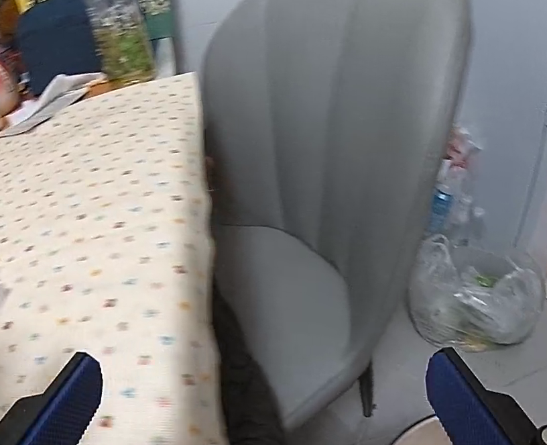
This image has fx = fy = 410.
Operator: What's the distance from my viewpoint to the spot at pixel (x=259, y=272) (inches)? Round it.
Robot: 26 in
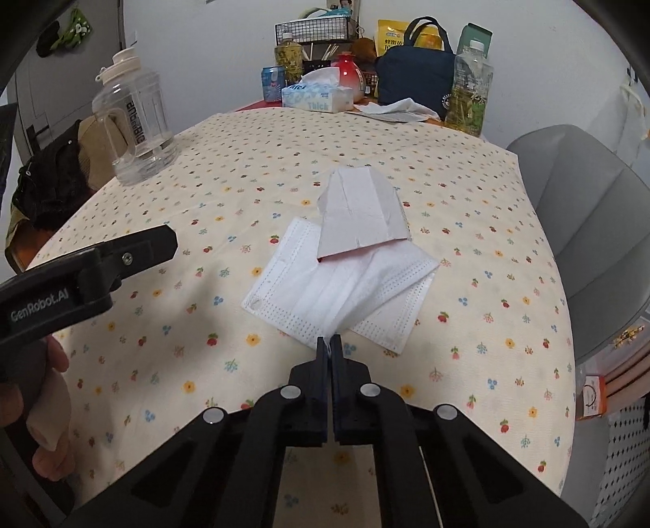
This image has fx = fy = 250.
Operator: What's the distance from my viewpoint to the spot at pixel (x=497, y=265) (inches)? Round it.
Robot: 7 in
